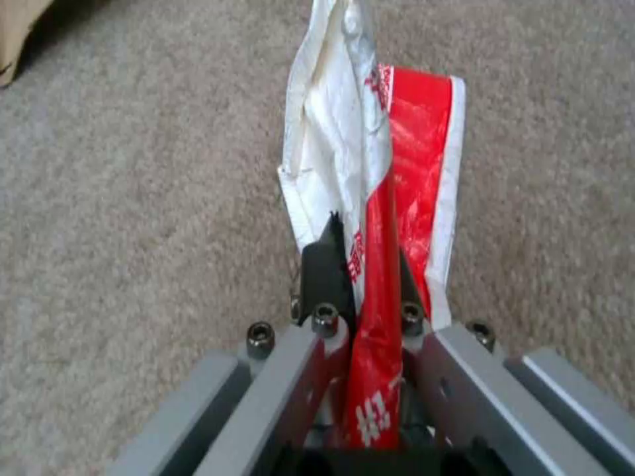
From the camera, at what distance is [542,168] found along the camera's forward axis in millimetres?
143

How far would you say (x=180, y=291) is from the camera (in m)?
0.139

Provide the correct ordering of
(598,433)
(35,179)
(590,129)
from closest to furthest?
(598,433) → (590,129) → (35,179)

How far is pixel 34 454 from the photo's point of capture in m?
0.122

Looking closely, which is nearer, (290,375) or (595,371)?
(290,375)

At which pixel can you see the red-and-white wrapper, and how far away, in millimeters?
(370,172), 99 millimeters

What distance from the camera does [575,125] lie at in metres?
0.149

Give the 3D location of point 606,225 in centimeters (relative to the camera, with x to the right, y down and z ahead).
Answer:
(11.8, -0.4, 13.1)

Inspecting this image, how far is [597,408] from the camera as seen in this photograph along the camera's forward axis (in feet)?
0.209

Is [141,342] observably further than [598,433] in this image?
Yes

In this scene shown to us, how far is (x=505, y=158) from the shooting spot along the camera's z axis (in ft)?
0.479

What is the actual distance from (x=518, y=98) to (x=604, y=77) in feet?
0.136

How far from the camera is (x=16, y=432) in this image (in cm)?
12.6

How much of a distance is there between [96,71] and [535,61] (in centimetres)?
24.8

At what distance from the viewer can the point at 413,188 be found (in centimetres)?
14.3

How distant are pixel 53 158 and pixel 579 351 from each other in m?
0.253

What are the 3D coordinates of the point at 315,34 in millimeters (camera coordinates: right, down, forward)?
(-1, -65, 136)

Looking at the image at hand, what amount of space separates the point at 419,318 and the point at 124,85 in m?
0.190
